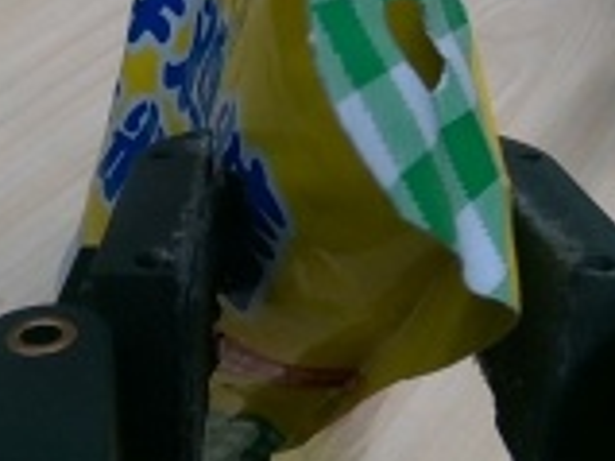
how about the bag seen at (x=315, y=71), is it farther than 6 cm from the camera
Yes.

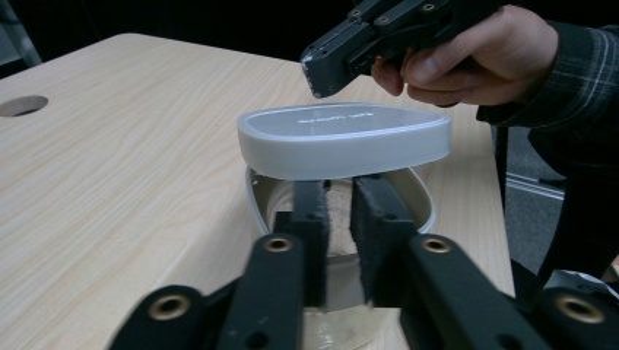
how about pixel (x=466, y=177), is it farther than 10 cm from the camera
Yes.

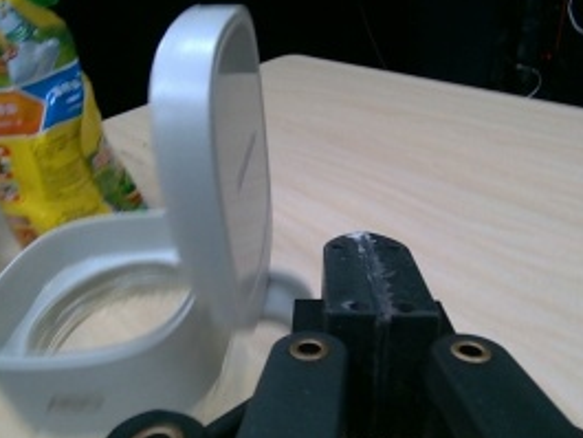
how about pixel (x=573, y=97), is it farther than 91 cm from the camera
Yes.

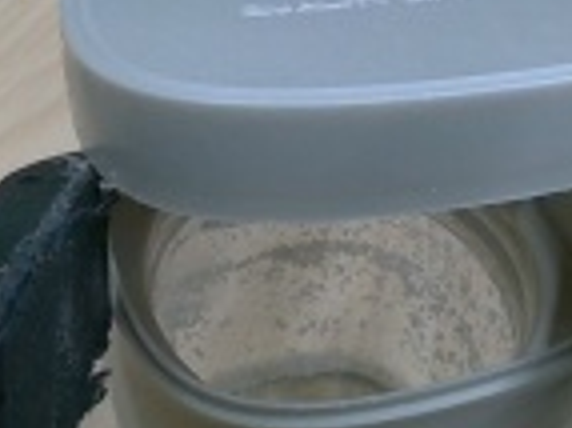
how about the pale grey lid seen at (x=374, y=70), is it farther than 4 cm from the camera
Yes.

